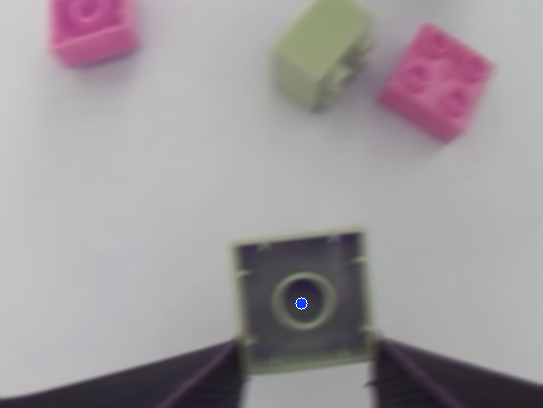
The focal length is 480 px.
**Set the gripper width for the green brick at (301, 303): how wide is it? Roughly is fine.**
29 mm

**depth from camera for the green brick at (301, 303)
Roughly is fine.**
107 mm

